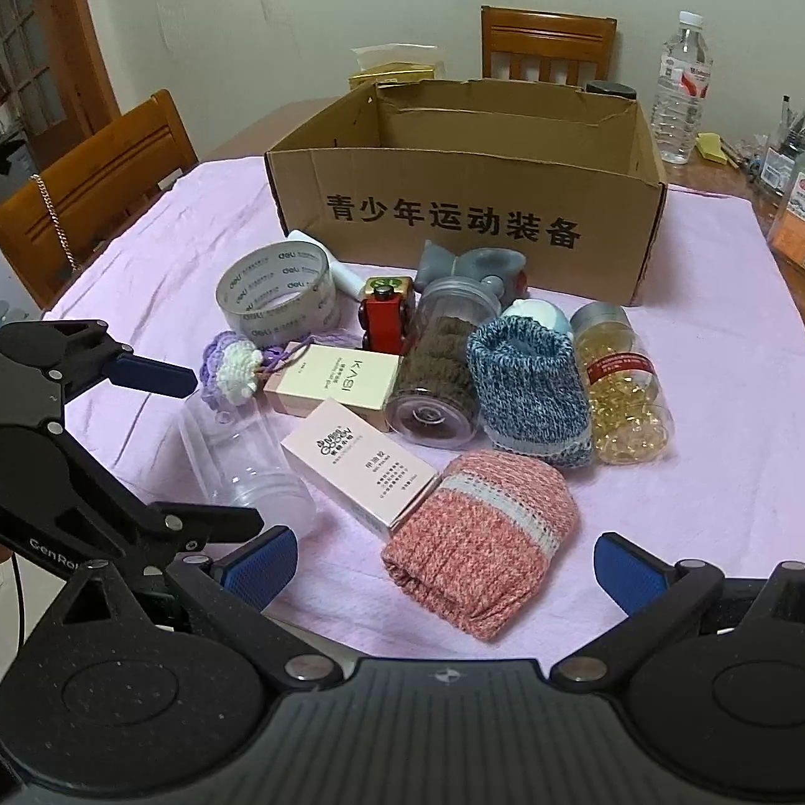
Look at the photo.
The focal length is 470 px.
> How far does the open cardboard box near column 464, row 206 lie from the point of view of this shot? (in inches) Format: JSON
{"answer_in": 11.5}
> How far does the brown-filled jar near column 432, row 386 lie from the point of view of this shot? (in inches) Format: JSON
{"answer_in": 9.4}
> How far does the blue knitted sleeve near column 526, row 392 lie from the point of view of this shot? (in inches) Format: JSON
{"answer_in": 8.2}
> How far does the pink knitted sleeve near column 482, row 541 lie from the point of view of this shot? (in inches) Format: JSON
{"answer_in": 7.8}
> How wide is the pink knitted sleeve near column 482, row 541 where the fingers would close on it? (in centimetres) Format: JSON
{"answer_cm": 8.9}
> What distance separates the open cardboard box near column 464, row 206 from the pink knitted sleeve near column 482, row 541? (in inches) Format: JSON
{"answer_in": 8.8}
